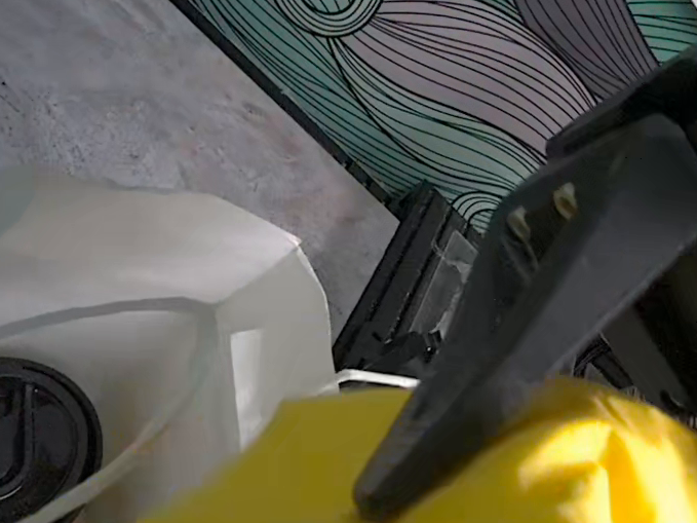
Query: What distance separates point [140, 346] from the camera?
(A) 64.0 centimetres
(B) 25.6 centimetres
(C) 40.5 centimetres
(D) 16.2 centimetres
Result: (C)
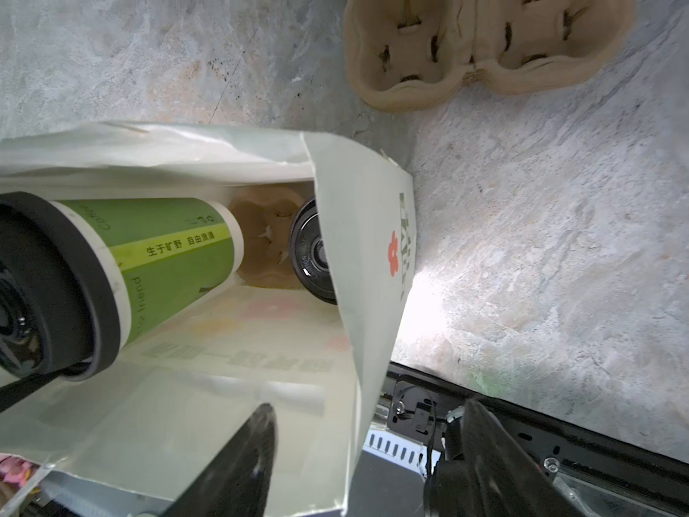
Query: What distance separates point [79, 228] from the camera?
(A) 9.3 centimetres
(B) 21.1 centimetres
(C) 14.0 centimetres
(D) 31.7 centimetres
Result: (C)
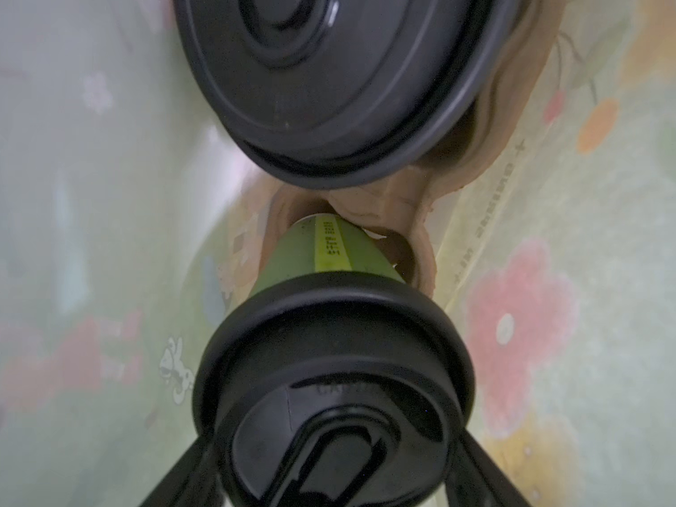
Query: What distance separates point [350, 73] from the camera?
(A) 6.7 centimetres
(B) 12.5 centimetres
(C) 3.6 centimetres
Result: (A)
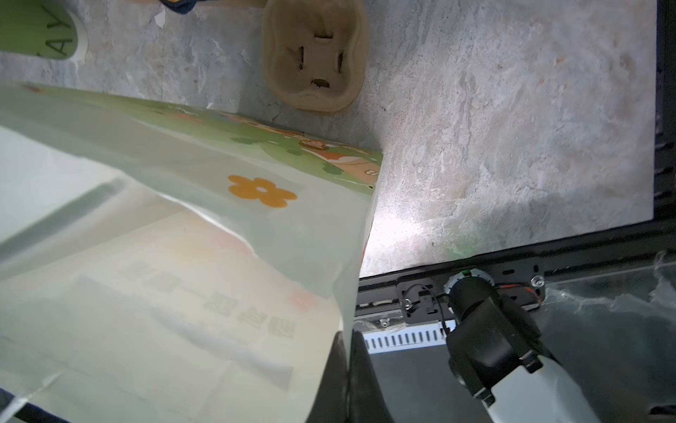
Query: What distance separates point [625, 93] from the camera?
(A) 58.1 centimetres
(B) 28.2 centimetres
Result: (B)
